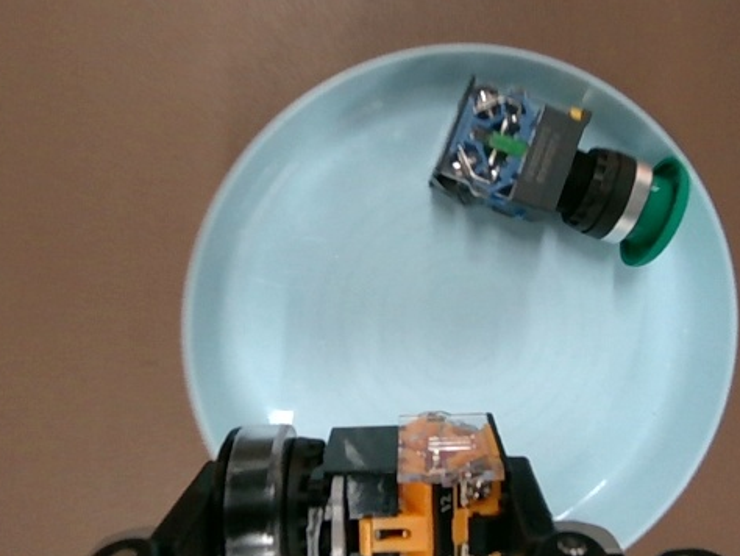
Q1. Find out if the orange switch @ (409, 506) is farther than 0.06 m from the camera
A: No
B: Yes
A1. B

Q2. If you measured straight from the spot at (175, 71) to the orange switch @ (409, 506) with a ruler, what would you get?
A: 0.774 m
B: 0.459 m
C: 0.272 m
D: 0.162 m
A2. D

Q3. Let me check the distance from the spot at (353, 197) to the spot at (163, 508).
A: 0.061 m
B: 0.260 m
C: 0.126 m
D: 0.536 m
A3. C

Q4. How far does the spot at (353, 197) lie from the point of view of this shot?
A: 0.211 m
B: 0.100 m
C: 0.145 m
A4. A

